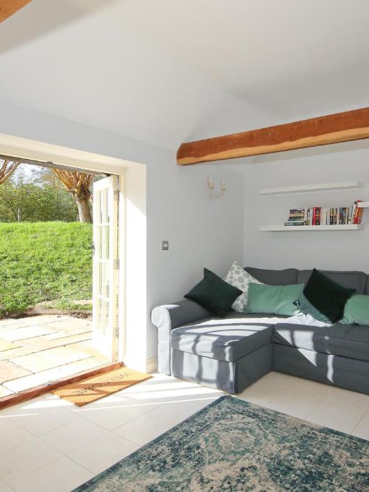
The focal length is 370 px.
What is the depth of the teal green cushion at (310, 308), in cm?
368.0
